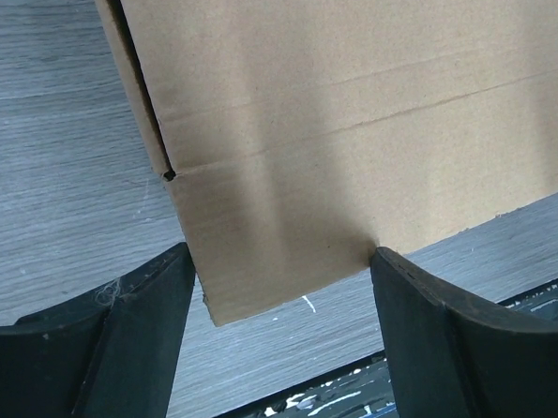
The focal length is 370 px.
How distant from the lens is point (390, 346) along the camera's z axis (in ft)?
0.397

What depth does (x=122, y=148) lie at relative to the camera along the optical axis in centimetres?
18.6

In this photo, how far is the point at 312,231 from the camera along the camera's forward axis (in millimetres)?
136

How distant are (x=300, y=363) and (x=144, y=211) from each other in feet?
0.549

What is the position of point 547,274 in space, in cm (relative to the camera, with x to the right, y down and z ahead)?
(26.9, 6.5, 36.0)

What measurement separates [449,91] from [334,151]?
0.055m

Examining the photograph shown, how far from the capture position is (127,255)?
8.11 inches

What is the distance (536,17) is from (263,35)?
122 mm

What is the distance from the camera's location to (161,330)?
111mm

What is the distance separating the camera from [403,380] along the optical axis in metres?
0.108

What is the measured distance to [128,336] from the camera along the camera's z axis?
0.088 m

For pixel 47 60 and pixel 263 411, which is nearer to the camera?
pixel 47 60

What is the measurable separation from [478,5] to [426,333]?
0.127 metres

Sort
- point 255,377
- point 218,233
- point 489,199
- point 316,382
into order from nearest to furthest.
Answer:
1. point 218,233
2. point 489,199
3. point 255,377
4. point 316,382

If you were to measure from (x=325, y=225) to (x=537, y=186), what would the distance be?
4.41 inches

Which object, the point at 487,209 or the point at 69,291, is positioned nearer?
the point at 487,209

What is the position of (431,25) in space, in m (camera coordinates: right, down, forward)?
(0.057, -0.068, 0.133)

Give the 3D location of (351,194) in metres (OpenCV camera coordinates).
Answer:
(0.027, -0.005, 0.137)

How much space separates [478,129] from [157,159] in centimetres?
12.8

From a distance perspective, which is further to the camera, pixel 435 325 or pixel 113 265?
pixel 113 265

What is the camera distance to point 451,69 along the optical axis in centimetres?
14.0

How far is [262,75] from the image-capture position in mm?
116

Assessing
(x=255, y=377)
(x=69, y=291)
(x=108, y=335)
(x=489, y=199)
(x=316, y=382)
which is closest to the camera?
(x=108, y=335)
